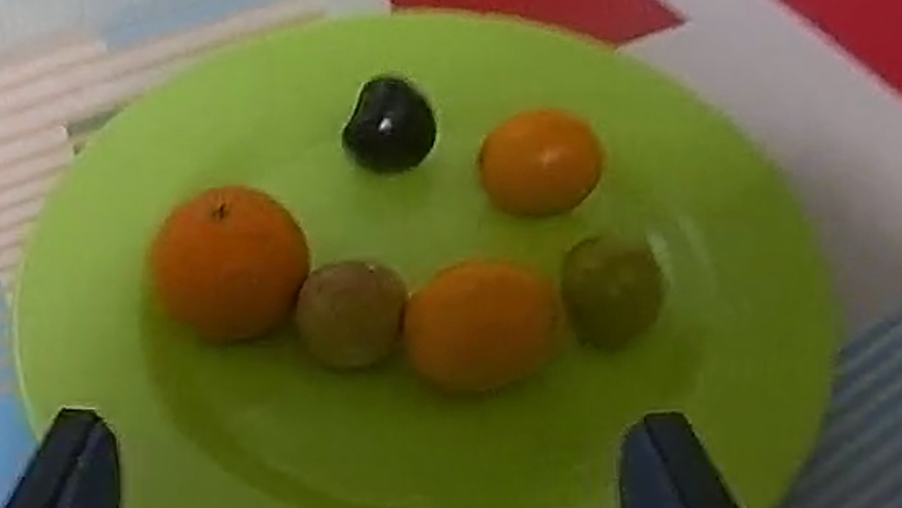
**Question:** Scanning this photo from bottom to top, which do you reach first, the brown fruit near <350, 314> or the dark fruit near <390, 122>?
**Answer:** The brown fruit.

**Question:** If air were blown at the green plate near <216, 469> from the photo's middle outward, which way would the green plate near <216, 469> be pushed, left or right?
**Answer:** Left.

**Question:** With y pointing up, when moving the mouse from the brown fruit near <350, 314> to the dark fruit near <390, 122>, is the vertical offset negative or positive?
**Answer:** Positive.

